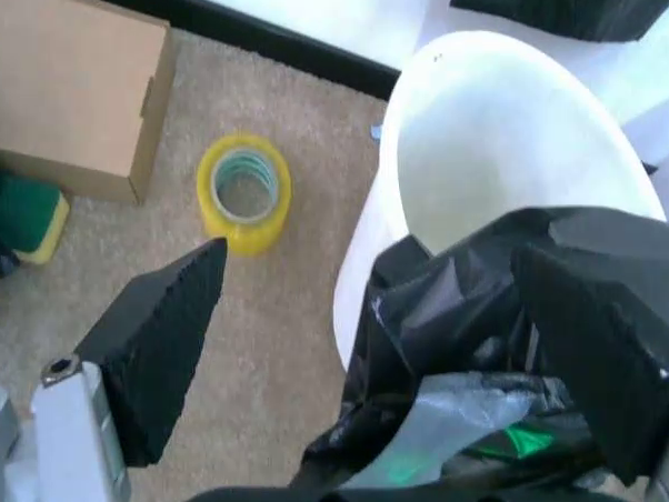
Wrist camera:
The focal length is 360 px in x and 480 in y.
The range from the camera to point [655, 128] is 24.0 inches.
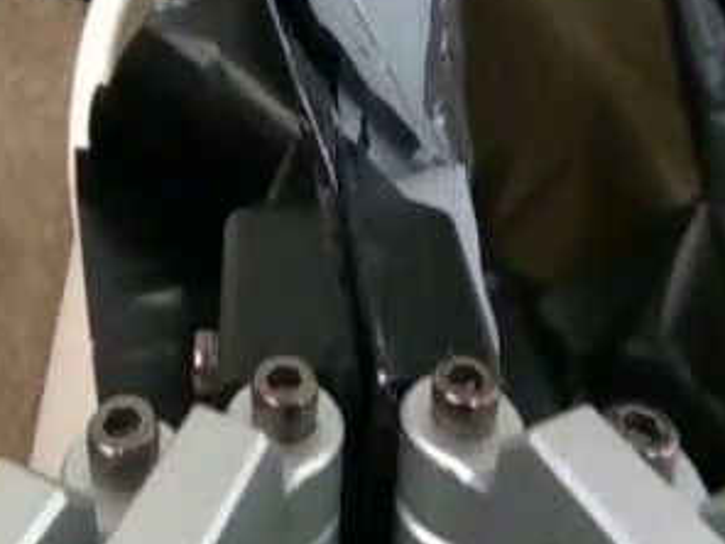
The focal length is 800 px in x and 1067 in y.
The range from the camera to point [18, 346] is 18.3 inches.
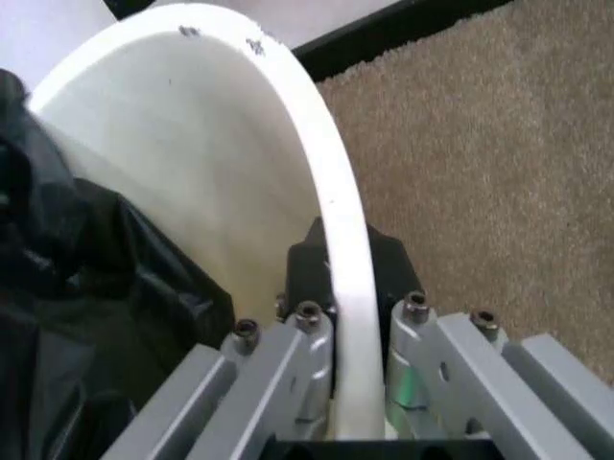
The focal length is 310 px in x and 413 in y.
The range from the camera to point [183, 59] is 5.8 inches.
